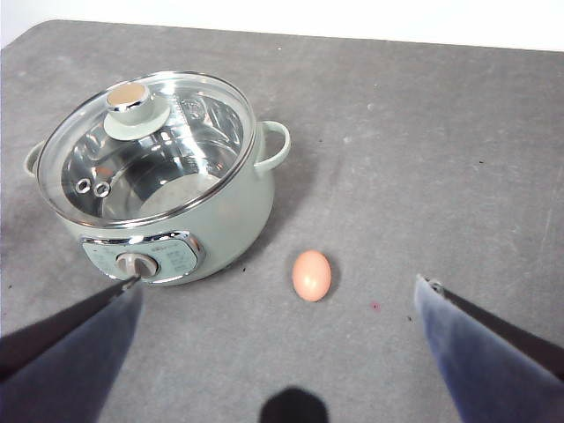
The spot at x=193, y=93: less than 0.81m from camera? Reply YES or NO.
YES.
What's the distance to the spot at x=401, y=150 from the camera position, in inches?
22in.
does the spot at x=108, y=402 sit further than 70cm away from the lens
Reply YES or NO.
NO.
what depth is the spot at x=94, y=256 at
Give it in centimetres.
41cm.
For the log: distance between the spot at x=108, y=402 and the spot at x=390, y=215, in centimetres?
38cm.
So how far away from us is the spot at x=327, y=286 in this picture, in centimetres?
43cm.
